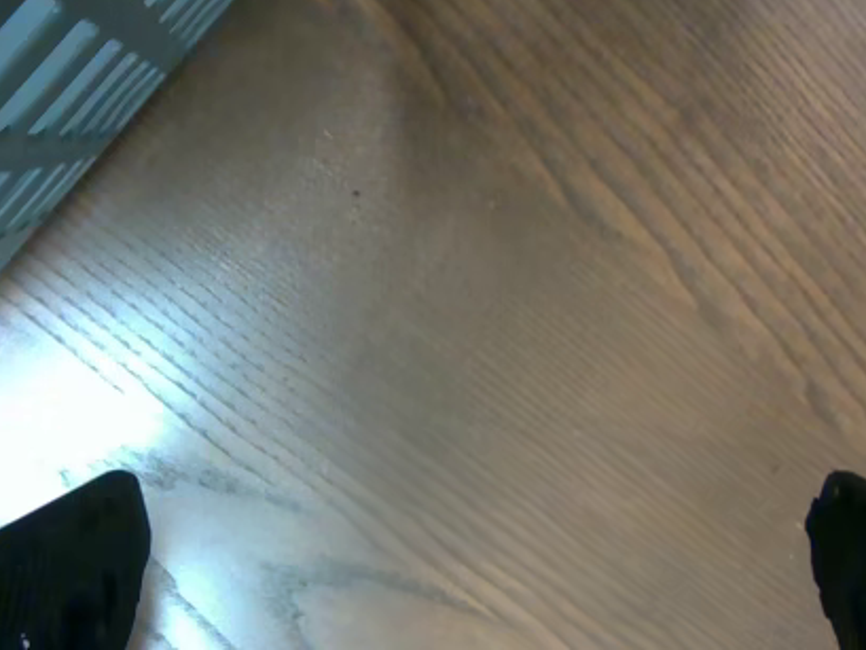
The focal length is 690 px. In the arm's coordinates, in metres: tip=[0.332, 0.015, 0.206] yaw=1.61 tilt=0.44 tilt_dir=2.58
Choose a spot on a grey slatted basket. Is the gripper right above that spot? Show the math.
Grey slatted basket: pixel (5, 7)
Where the gripper would land: (345, 300)
Gap right in the picture ≈ -0.067 m
Gap up in the picture ≈ 0.074 m
Picture right, in the arm's axes = (cos(yaw), sin(yaw)) = (cos(1.61), sin(1.61)) = (-0.039, 0.999)
Picture up, in the arm's axes = (-sin(yaw), cos(yaw)) = (-0.999, -0.039)
Move = gap right * picture right + gap up * picture up = -0.067 * (-0.039, 0.999) + 0.074 * (-0.999, -0.039) = (-0.071, -0.070) m
New position = tip + move = (0.332, 0.015) + (-0.071, -0.070) = (0.261, -0.055) m
Length of the move = sqrt((-0.071)^2 + (-0.070)^2) = 0.100 m
Lined up (within 0.02 m)? 0.100 >= 0.02, so no
